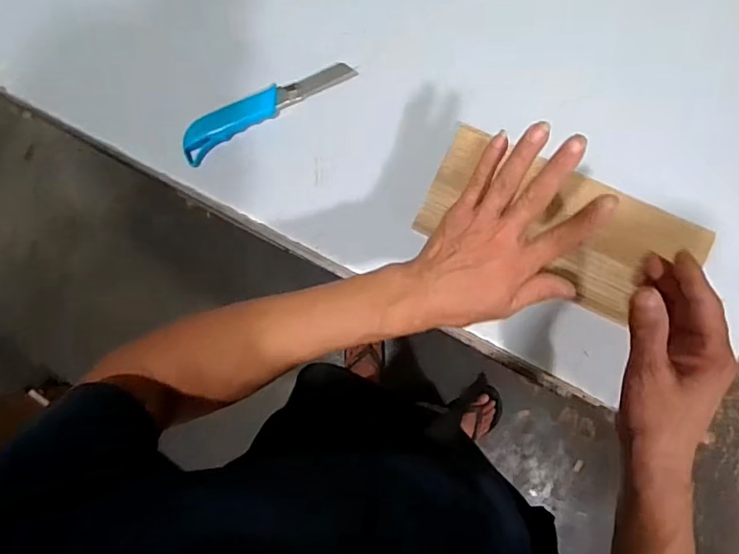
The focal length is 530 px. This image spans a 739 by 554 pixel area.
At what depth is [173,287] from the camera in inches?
68.22

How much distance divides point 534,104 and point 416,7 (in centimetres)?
20.4

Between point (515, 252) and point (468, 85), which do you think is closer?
point (515, 252)

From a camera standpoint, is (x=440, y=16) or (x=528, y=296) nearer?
(x=528, y=296)

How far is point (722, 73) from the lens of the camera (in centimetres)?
60.8

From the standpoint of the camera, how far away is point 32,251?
1535 millimetres

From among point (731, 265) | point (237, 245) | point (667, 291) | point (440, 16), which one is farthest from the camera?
point (237, 245)

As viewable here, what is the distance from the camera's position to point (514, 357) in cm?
58.7

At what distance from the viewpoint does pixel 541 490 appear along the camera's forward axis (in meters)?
1.422

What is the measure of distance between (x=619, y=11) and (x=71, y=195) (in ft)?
4.669

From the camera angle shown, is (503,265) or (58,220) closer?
(503,265)

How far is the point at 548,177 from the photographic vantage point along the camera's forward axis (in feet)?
1.248

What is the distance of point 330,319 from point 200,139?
1.046 feet

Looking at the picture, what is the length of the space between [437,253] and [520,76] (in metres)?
0.418

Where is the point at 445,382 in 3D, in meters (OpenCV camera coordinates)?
(0.217, 0.297, 1.493)

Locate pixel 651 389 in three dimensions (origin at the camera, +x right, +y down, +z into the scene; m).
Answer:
(0.191, 0.076, 0.350)

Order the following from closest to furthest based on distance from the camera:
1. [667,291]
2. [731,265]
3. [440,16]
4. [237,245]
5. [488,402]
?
[667,291], [731,265], [440,16], [488,402], [237,245]

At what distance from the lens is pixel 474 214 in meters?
0.417

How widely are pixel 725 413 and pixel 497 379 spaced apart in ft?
2.018

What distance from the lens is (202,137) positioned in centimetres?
62.4

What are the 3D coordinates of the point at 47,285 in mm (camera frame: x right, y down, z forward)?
(-944, 26, 1620)

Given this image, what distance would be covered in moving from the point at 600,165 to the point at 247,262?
1357 millimetres

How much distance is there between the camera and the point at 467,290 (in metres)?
0.416
